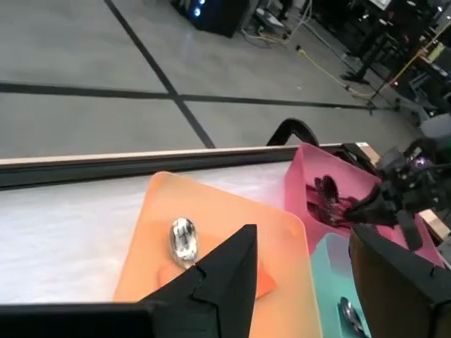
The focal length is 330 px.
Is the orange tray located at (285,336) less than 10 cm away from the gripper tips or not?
Nope.
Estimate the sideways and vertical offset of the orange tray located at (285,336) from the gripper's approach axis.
0.1 cm right and 21.4 cm down.
